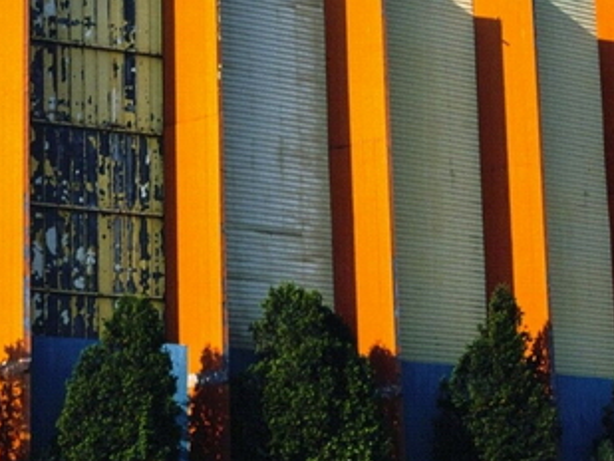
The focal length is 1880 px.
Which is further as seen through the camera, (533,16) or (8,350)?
(533,16)

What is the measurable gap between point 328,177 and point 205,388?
7476mm

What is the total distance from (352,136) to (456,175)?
3.76m

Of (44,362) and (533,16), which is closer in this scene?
(44,362)

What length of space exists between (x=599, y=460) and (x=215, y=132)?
43.1 ft

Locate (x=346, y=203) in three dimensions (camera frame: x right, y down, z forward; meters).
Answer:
(1.02, -0.69, 48.55)

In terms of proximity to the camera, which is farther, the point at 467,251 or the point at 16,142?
the point at 467,251

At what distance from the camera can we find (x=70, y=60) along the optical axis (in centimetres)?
4568

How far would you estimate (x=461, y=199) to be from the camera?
2007 inches

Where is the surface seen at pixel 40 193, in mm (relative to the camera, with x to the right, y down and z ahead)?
(-6302, -871, 44366)

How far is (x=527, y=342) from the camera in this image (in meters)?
49.0

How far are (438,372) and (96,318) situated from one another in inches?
382

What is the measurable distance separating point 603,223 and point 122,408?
18.3 metres

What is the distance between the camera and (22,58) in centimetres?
4306

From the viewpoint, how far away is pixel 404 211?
49.6 metres

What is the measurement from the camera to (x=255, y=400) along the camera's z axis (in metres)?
44.5

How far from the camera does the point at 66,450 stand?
1624 inches

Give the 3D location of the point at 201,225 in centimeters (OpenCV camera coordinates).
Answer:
(-253, -12, 4518)

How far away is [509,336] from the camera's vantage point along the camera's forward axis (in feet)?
156

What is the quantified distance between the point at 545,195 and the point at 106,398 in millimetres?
15993

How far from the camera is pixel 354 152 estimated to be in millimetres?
48617
